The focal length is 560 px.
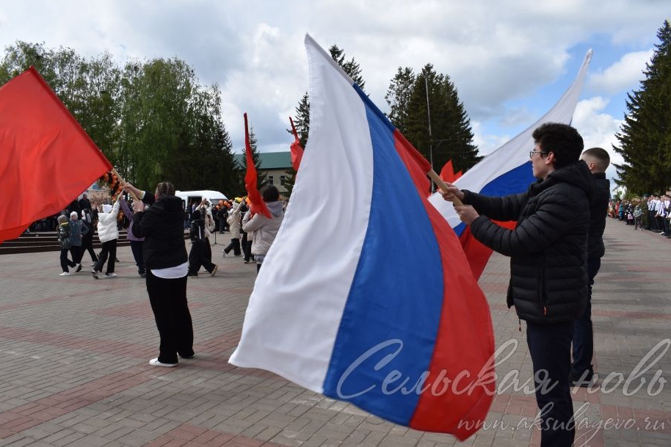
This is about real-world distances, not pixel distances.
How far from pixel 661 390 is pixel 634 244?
62.9ft

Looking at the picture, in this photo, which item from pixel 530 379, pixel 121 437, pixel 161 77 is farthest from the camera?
pixel 161 77

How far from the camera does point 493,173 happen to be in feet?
16.4

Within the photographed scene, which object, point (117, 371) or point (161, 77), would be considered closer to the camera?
point (117, 371)

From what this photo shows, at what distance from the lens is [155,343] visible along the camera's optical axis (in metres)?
7.12

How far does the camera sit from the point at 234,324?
26.9 feet

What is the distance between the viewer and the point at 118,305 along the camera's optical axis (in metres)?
10.0

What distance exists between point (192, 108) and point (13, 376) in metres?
48.8

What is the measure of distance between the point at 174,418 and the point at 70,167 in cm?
239

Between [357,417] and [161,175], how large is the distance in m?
49.5

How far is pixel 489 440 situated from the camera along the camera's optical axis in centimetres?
399

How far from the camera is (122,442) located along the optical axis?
4.10 meters

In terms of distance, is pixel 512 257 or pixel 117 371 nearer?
pixel 512 257

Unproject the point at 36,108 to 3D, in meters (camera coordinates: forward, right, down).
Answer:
(4.99, -2.67, -1.02)

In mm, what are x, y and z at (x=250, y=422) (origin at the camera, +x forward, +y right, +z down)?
(4451, -674, 1583)

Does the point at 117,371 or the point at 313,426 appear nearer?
the point at 313,426

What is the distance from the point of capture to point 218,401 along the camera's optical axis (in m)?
4.97

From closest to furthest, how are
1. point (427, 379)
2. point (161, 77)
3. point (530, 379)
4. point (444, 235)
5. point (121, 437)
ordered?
point (427, 379)
point (444, 235)
point (121, 437)
point (530, 379)
point (161, 77)

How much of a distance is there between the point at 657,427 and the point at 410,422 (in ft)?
8.24

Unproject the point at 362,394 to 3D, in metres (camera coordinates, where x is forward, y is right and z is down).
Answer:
(2.66, 0.13, 0.81)

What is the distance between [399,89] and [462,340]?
64282 millimetres

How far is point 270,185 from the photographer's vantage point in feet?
26.5

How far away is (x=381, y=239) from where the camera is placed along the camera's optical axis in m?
2.86
